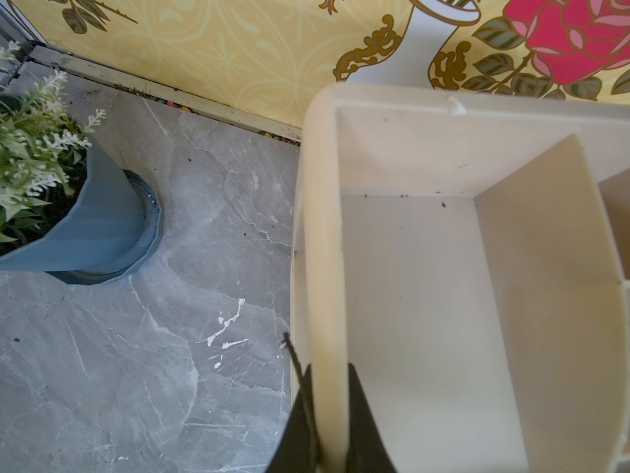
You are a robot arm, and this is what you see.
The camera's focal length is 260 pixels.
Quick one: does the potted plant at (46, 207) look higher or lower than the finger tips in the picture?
higher
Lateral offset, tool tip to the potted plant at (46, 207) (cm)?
20.6 cm to the left
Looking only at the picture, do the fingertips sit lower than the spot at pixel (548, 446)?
no
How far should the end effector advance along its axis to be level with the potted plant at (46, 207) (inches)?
4.7 in
